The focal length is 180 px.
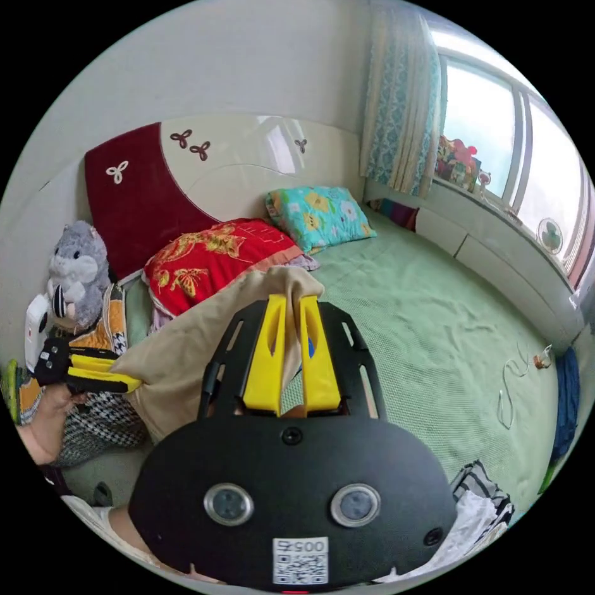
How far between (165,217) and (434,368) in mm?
961

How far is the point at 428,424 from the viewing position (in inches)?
10.15

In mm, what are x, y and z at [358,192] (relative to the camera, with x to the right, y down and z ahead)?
(444, -764, 1112)

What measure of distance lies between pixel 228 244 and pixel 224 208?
0.248 m

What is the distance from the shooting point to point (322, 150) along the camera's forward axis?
2.476 feet

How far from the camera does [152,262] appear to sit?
0.465 metres

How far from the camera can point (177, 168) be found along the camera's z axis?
0.428 m

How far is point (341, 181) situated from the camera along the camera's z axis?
3.135ft

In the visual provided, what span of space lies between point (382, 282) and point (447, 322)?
27.6 cm

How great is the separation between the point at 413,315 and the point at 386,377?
0.811 feet

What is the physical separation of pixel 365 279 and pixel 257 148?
0.681 metres

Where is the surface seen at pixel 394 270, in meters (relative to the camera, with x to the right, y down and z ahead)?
(0.397, -0.113, 0.657)

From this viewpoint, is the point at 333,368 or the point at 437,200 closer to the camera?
the point at 333,368

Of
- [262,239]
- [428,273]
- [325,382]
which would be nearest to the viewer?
[325,382]

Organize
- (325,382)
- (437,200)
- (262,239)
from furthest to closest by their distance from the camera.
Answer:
1. (437,200)
2. (262,239)
3. (325,382)

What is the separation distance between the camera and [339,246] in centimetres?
75.8

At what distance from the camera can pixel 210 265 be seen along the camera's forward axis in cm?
46.7

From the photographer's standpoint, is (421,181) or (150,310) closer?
(150,310)

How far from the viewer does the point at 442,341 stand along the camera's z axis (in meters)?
0.413

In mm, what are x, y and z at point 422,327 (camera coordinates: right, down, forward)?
(380, 88, 451)

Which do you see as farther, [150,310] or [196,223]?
[196,223]

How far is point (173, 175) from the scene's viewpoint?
1.419 ft

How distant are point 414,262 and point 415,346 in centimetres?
49.1
